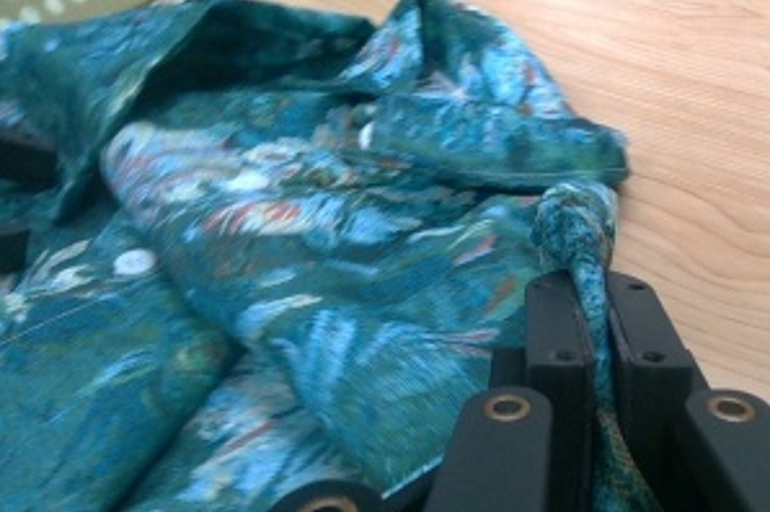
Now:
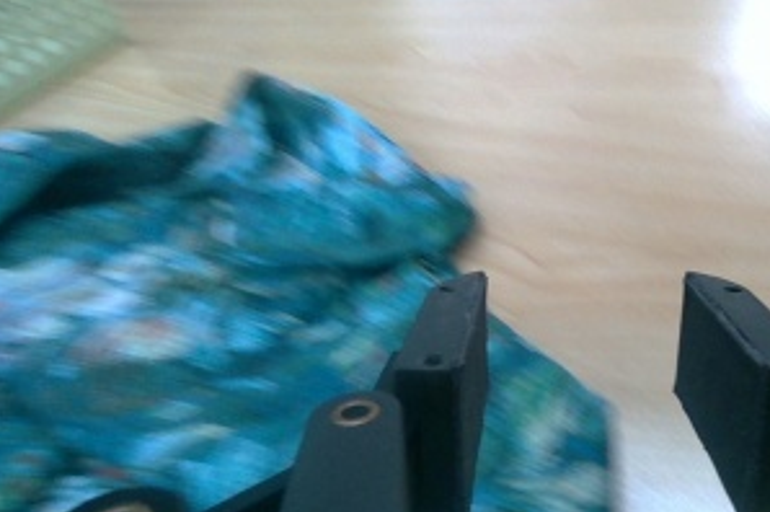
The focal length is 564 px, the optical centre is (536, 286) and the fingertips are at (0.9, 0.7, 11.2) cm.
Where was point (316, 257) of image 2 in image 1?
[451, 173]
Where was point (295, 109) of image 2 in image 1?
[455, 24]
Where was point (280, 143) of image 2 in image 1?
[432, 59]
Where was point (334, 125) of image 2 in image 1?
[494, 46]
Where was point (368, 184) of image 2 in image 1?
[522, 114]
